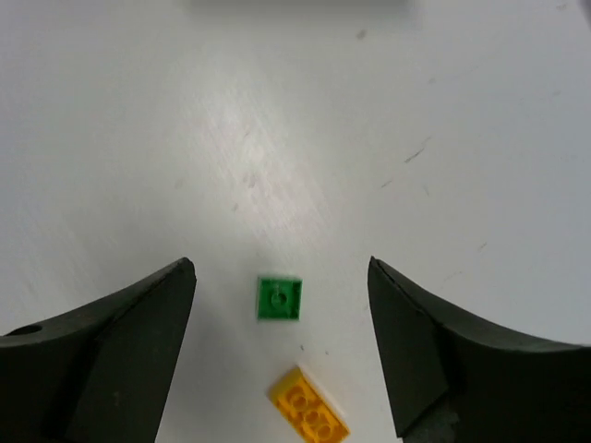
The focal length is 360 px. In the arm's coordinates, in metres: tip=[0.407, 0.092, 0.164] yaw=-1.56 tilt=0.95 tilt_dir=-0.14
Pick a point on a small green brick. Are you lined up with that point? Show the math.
Small green brick: at (280, 294)
Going straight down, the gripper lands at: (251, 256)
Offset right in the image: about 0.021 m
Offset up in the image: about -0.029 m
Image right, in the arm's axes = (cos(yaw), sin(yaw)) = (cos(-1.56), sin(-1.56)) = (0.011, -1.000)
Image up, in the arm's axes = (-sin(yaw), cos(yaw)) = (1.000, 0.011)
Move = offset right * image right + offset up * image up = 0.021 * (0.011, -1.000) + (-0.029) * (1.000, 0.011) = (-0.029, -0.021) m
Target = tip + move = (0.407, 0.092) + (-0.029, -0.021) = (0.378, 0.071) m
Distance to move = sqrt((-0.029)^2 + (-0.021)^2) = 0.036 m
Lined up (within 0.02 m)? 0.036 >= 0.02, so no
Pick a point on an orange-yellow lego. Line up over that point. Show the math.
Orange-yellow lego: at (294, 396)
Going straight down, the gripper lands at: (251, 256)
Offset right in the image: about 0.034 m
Offset up in the image: about -0.108 m
Image right, in the arm's axes = (cos(yaw), sin(yaw)) = (cos(-1.56), sin(-1.56)) = (0.011, -1.000)
Image up, in the arm's axes = (-sin(yaw), cos(yaw)) = (1.000, 0.011)
Move = offset right * image right + offset up * image up = 0.034 * (0.011, -1.000) + (-0.108) * (1.000, 0.011) = (-0.108, -0.035) m
Target = tip + move = (0.407, 0.092) + (-0.108, -0.035) = (0.299, 0.057) m
Distance to move = sqrt((-0.108)^2 + (-0.035)^2) = 0.114 m
Already lined up (within 0.02 m)? 0.114 >= 0.02, so no
